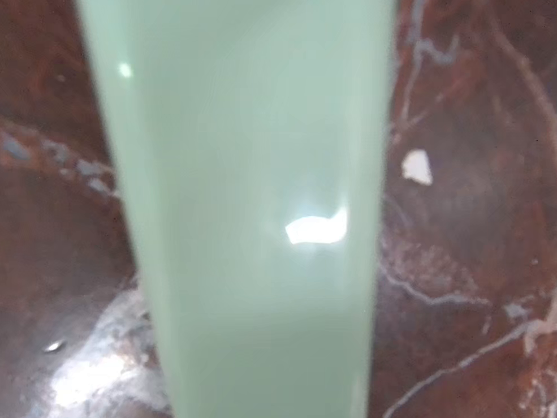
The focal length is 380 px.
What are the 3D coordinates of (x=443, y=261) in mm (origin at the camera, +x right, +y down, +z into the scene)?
(36, 11, 85)

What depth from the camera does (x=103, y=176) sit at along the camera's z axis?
7.0cm

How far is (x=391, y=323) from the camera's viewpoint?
0.289 feet

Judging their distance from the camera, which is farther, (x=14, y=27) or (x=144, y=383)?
(x=144, y=383)

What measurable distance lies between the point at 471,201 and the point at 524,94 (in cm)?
2.0

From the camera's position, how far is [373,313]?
0.09 m

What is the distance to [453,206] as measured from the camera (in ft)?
0.27

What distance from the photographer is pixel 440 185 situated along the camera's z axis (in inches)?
3.16

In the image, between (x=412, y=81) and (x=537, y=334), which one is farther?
(x=537, y=334)

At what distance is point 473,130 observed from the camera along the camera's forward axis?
0.08 m

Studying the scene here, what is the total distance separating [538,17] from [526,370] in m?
0.08

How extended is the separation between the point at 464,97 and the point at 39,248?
3.38 inches

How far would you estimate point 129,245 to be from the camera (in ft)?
0.24

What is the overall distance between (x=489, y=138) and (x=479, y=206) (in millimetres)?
13

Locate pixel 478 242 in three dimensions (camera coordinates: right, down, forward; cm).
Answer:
(4.3, 0.7, 8.5)

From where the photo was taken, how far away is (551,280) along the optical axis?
9.0 cm

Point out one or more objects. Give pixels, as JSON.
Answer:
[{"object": "pale green plier", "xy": [233, 178]}]
